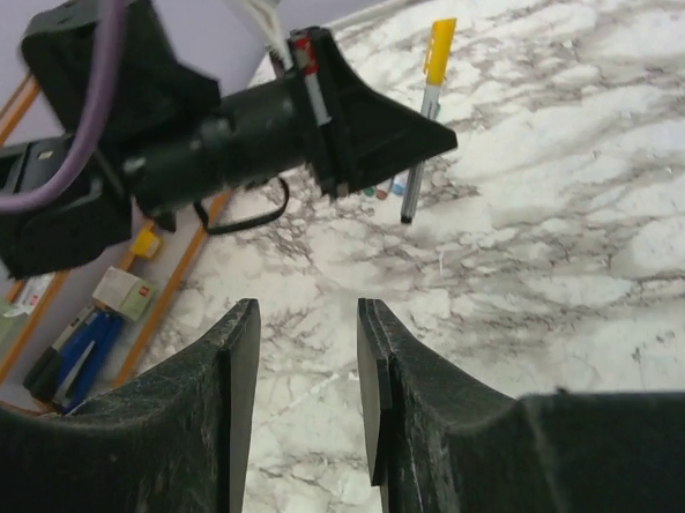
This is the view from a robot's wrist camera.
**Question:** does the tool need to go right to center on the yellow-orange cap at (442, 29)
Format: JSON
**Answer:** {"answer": true}

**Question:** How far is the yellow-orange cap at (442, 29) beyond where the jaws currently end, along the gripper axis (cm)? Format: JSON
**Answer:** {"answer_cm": 22.3}

